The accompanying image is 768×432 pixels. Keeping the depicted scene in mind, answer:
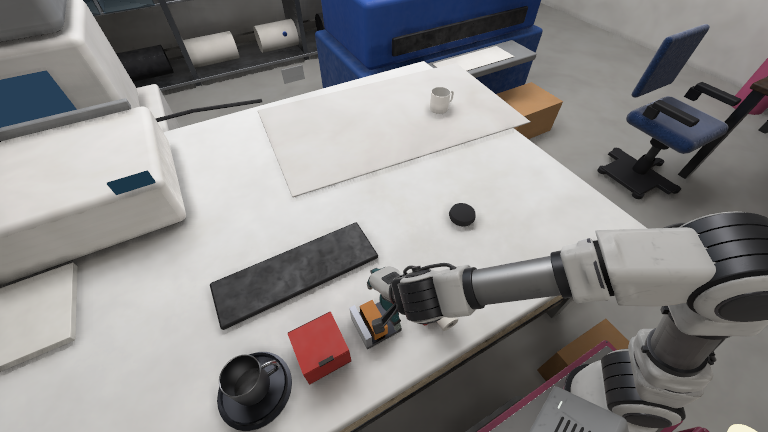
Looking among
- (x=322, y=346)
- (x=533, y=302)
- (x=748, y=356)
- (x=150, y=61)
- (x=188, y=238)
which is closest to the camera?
(x=322, y=346)

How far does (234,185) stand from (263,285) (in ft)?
1.797

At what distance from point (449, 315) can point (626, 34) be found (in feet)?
16.920

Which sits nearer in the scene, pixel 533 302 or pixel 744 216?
pixel 744 216

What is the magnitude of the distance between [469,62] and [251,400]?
96.69 inches

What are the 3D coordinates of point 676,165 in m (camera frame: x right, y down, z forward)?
(2.285, -0.394, 2.664)

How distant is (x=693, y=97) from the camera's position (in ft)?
7.400

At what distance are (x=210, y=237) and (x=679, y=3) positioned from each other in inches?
195.99

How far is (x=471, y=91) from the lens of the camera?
193.5cm

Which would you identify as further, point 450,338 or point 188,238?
point 188,238

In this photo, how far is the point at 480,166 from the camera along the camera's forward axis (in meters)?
1.540

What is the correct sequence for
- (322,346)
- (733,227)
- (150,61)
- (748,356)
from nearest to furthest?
1. (733,227)
2. (322,346)
3. (748,356)
4. (150,61)

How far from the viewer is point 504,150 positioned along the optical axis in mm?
1613

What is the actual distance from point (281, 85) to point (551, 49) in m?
3.087

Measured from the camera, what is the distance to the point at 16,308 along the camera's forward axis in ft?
3.526

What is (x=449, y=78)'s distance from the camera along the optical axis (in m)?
2.030

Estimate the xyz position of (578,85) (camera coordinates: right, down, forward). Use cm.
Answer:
(196.3, -131.7, 344.1)

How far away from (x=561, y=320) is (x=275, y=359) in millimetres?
1557

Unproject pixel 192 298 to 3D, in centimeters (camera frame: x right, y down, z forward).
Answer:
(-63.1, 27.2, 112.4)

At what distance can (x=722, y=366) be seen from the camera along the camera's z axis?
1.700 metres

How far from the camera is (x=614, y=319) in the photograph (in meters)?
1.857

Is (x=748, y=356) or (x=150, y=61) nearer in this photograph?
(x=748, y=356)

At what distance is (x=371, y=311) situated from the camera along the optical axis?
101.6 centimetres
